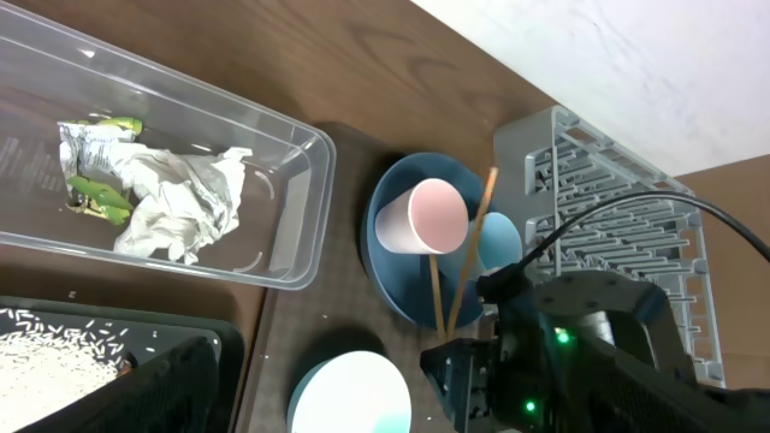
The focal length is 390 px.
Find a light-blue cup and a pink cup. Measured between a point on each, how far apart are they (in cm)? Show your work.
Light-blue cup: pixel (498, 248), depth: about 45.2 cm
Pink cup: pixel (421, 223), depth: about 37.7 cm
Offset across the image: about 10.0 cm
Depth offset = 45.2 - 37.7 = 7.5 cm
Total distance = sqrt(offset across the image^2 + depth offset^2) = sqrt(10.0^2 + 7.5^2) = 12.5 cm
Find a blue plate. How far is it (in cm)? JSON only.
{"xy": [397, 271], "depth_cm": 45.3}
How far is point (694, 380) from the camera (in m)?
0.220
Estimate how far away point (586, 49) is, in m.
0.605
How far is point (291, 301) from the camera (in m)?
0.379
